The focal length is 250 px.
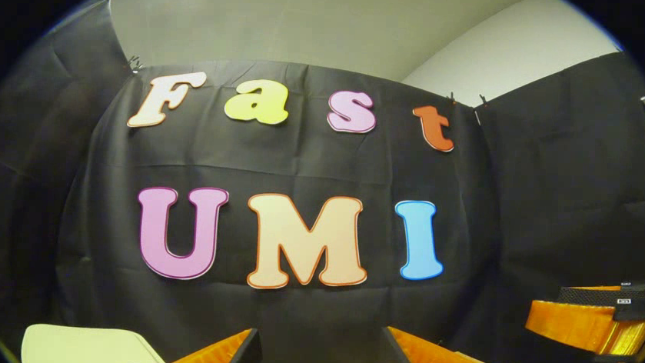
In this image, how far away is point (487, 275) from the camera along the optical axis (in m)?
0.64

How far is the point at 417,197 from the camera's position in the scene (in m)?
0.76

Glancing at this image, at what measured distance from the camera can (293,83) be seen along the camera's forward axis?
893 mm

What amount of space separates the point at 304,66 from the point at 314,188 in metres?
0.65

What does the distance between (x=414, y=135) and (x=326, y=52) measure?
1106mm

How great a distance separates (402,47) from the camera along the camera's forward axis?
136.5 cm

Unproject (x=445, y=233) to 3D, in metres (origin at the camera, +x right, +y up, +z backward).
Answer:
(0.409, -0.181, -0.714)

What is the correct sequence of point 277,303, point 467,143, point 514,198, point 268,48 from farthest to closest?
1. point 268,48
2. point 467,143
3. point 514,198
4. point 277,303

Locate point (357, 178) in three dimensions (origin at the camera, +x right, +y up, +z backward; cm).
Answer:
(10.9, 1.4, -74.8)

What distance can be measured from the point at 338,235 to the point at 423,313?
382 millimetres

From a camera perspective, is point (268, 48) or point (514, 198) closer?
point (514, 198)

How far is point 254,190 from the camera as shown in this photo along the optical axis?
672mm

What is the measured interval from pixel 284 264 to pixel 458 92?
4.326ft

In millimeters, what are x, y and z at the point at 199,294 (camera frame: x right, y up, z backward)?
(-337, -328, -525)

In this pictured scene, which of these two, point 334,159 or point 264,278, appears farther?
point 334,159

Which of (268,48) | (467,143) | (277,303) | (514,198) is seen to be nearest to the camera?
(277,303)

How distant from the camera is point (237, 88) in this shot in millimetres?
834

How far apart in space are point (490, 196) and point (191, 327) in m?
1.16

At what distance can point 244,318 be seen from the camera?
0.53 metres

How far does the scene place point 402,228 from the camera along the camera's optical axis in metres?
0.70

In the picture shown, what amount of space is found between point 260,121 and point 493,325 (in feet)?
3.66

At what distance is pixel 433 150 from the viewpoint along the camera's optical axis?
2.851 feet

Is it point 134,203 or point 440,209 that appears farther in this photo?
point 440,209
